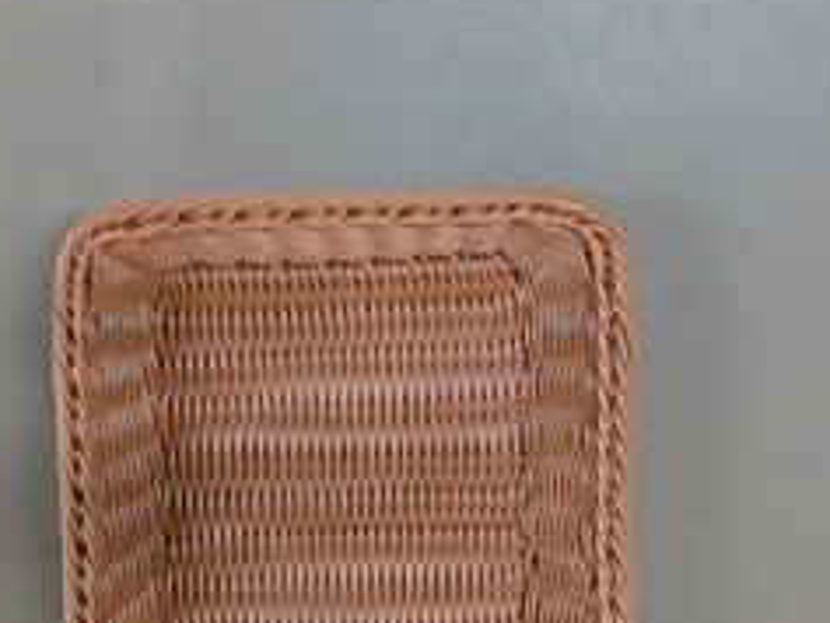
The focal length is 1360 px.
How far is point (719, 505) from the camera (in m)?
0.639
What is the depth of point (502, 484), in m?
0.638
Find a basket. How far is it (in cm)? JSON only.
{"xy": [341, 411], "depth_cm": 63.6}
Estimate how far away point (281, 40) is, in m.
0.627
